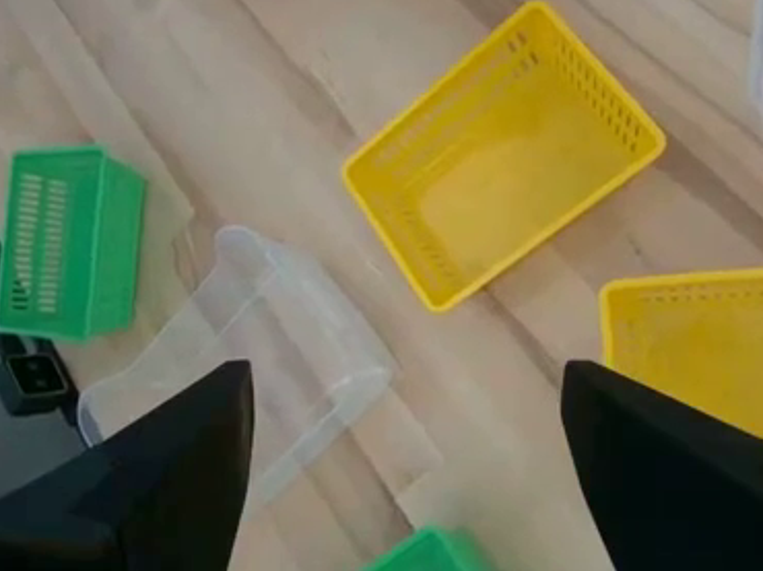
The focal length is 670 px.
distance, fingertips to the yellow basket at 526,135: 0.342 m.
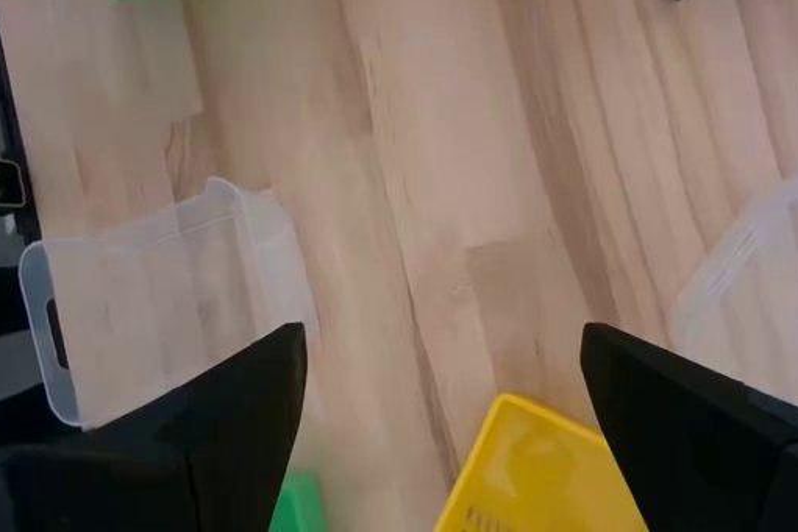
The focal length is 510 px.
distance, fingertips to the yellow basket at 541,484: 0.299 m.
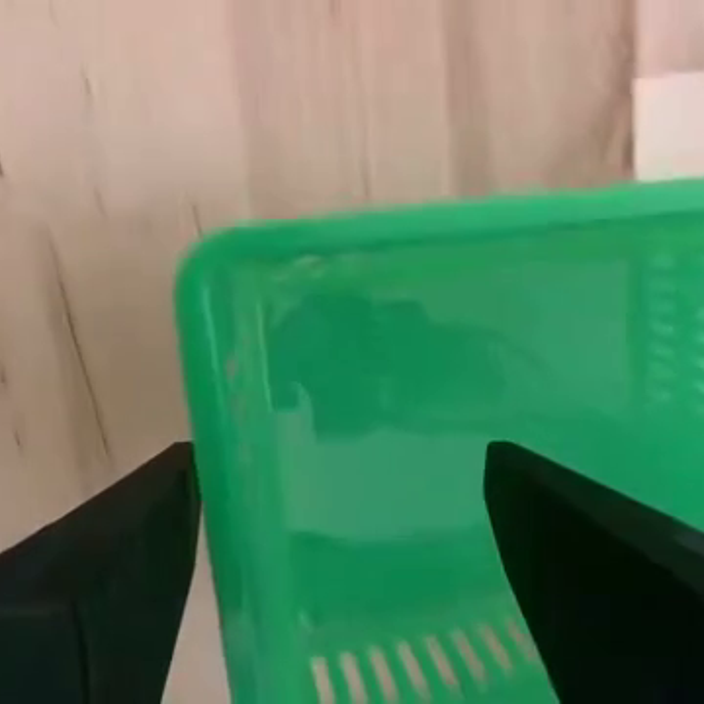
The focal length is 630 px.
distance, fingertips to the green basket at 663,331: 0.092 m.
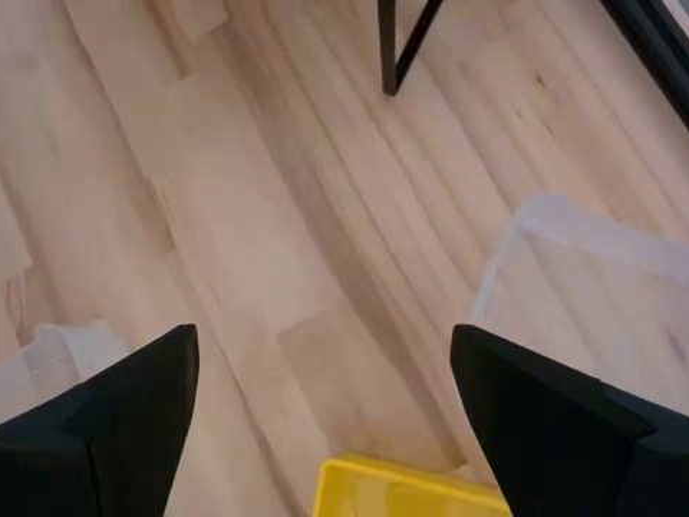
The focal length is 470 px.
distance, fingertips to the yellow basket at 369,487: 0.298 m.
